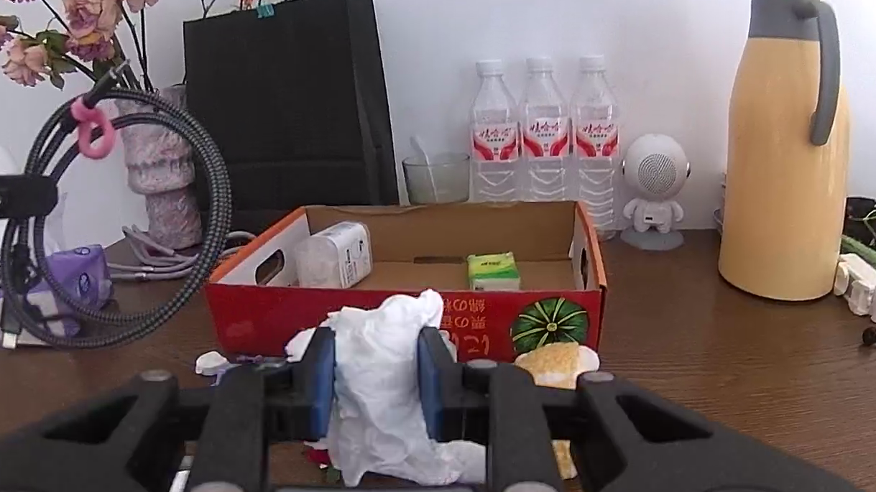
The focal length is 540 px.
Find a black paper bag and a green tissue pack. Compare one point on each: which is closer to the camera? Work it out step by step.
Black paper bag: at (282, 99), depth ~ 64.5 cm
Green tissue pack: at (494, 271), depth ~ 53.2 cm
Compare the depths: 53.2 < 64.5
Closer: green tissue pack
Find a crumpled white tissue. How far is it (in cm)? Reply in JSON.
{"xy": [382, 379], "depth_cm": 12.4}
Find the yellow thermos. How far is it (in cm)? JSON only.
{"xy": [785, 149], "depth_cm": 38.2}
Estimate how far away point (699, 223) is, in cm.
63.1
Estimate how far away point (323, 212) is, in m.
0.649
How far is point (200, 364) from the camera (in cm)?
43.6
